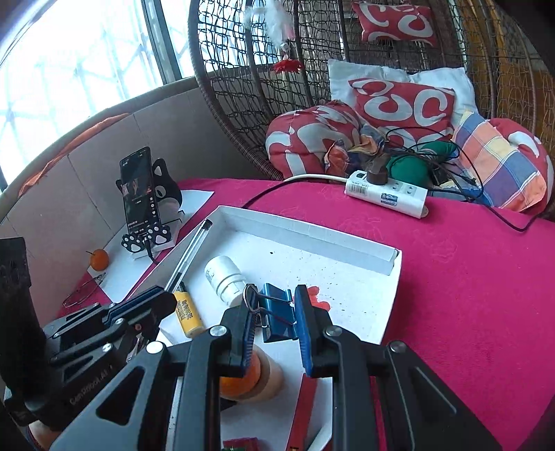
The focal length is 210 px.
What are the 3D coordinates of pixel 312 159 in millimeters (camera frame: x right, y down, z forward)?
(68, -139, 375)

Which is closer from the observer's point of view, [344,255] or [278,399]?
[278,399]

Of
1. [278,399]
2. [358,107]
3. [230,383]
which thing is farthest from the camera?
[358,107]

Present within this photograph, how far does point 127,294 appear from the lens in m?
0.27

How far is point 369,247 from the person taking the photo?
0.20 metres

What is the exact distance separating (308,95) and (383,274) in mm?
657

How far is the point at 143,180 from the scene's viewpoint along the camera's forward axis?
0.31m

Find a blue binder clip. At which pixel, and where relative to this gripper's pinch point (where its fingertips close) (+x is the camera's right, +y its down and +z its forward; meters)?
(278, 316), offset (0.000, 0.006, -0.024)

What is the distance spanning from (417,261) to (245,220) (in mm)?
229

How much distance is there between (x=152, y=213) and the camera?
0.31m

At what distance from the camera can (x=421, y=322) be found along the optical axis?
15.8 centimetres

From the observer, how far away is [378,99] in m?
0.52

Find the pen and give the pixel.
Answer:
(189, 257)

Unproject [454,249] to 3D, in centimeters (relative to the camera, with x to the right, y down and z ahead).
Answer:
(22.5, 1.9, 19.9)

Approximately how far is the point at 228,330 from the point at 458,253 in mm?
273

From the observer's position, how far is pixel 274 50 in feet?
1.62

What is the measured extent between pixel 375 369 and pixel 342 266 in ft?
0.56

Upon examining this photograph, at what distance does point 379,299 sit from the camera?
189 mm

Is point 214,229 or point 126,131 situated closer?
point 214,229
